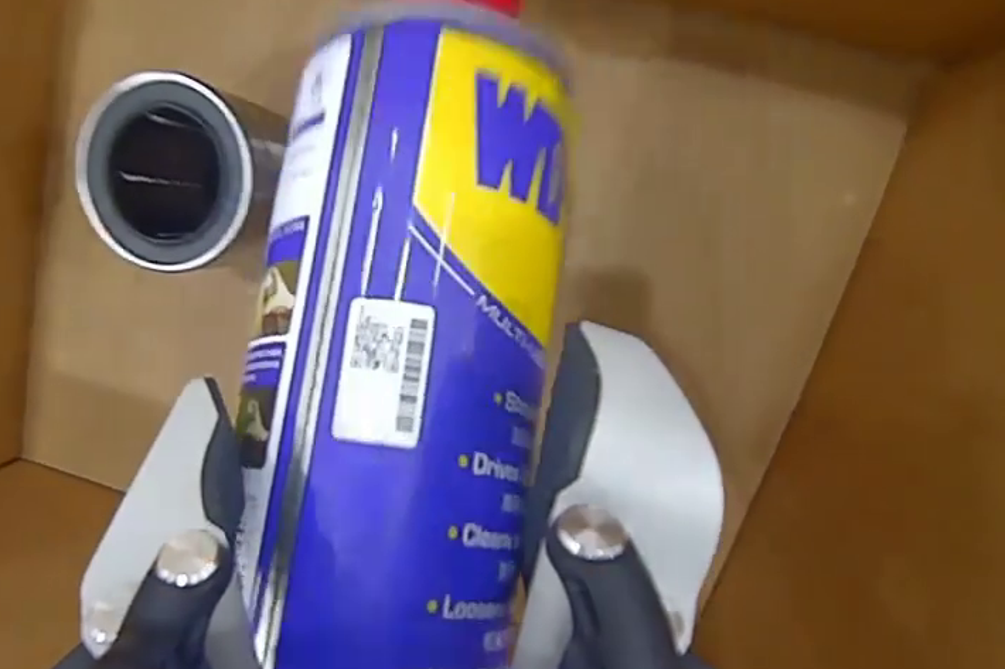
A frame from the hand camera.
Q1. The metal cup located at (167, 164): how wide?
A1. approx. 4.8 cm

